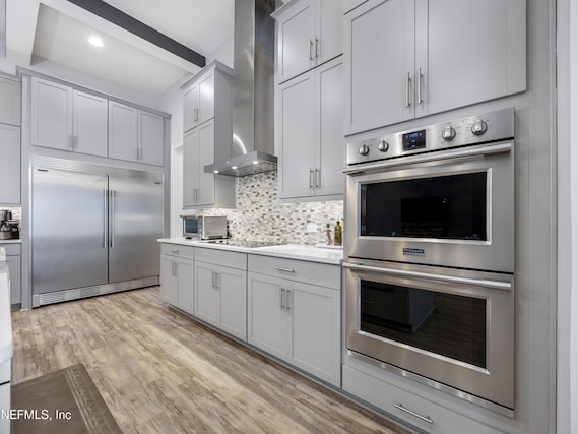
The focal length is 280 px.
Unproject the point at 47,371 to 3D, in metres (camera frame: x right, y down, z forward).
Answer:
(-1.83, 1.17, 2.12)

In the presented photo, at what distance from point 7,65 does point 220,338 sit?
15.2ft

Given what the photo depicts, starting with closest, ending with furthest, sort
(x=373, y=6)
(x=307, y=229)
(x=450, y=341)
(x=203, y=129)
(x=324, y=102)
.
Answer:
(x=450, y=341), (x=373, y=6), (x=324, y=102), (x=307, y=229), (x=203, y=129)

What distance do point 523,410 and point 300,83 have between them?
95.6 inches

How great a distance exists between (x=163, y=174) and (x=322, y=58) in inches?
147

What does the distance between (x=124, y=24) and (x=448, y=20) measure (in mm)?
3448

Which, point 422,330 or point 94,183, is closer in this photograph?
point 422,330

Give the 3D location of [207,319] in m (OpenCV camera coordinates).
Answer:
(-0.84, 1.05, 2.90)

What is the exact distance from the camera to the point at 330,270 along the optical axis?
1873mm

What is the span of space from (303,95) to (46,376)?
2.90m

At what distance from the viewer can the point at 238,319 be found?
8.32 feet

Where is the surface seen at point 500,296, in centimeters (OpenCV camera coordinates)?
(92, 35, 125)

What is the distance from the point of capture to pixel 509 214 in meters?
1.23

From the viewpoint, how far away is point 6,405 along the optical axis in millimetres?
627

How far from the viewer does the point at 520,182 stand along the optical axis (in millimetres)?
1227

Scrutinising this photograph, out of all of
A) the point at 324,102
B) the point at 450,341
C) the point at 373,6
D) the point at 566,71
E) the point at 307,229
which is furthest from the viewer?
the point at 307,229

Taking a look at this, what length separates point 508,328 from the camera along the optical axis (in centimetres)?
124

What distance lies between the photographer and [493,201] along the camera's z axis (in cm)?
127

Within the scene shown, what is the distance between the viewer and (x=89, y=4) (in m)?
2.91

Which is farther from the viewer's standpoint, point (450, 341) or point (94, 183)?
point (94, 183)

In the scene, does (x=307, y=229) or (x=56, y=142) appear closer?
(x=307, y=229)

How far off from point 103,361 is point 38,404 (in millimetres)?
608

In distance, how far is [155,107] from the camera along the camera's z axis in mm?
5370
